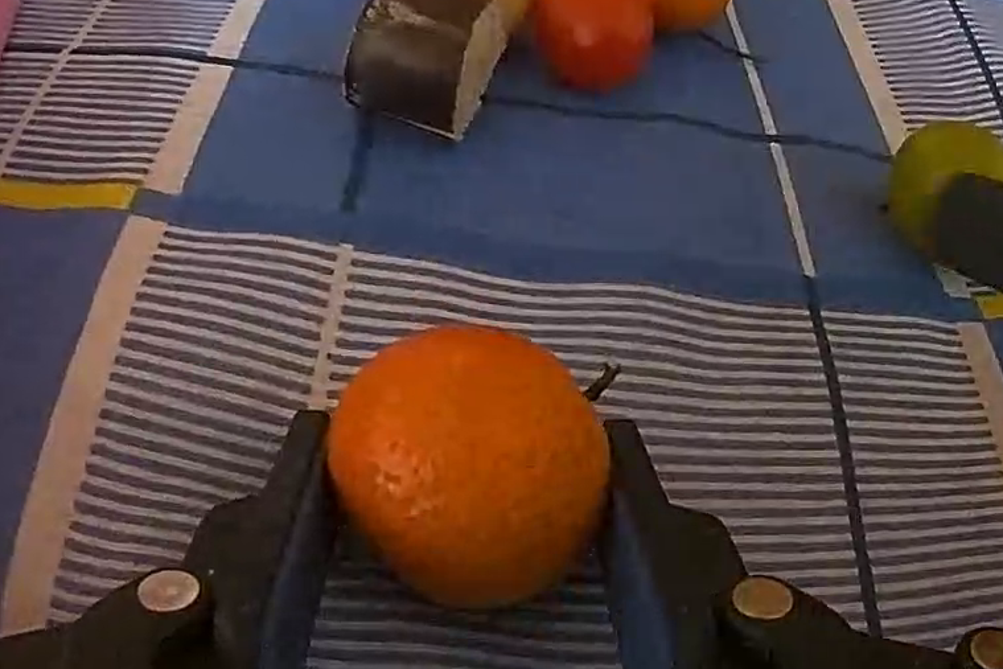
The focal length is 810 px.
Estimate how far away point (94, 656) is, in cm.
6.3
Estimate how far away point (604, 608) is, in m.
0.108
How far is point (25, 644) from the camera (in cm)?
6.9
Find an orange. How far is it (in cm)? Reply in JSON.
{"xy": [464, 442], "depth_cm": 9.3}
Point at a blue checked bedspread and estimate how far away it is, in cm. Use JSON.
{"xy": [185, 239], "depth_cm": 14.5}
